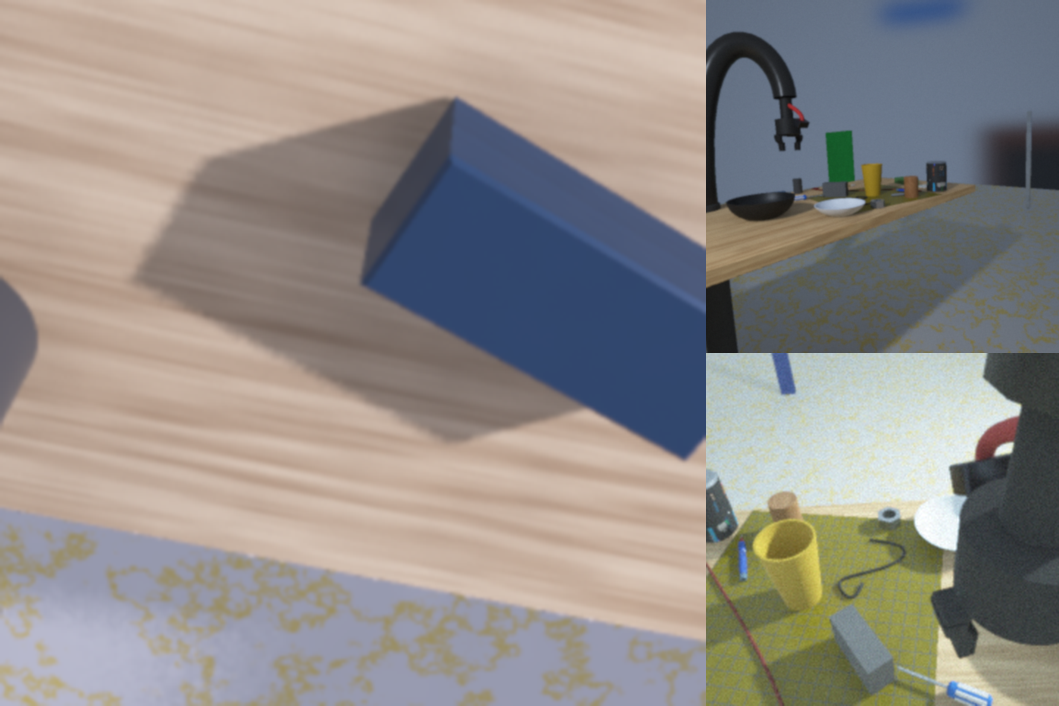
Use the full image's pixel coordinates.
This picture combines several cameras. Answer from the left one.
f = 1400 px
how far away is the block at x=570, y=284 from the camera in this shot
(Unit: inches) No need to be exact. 10 inches
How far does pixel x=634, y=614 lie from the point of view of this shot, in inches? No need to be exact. 13 inches
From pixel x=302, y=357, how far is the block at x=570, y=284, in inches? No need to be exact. 3 inches
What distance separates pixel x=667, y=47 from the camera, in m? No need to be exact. 0.26 meters
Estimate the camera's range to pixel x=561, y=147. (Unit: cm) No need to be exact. 27 centimeters
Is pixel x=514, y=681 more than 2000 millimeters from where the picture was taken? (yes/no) no
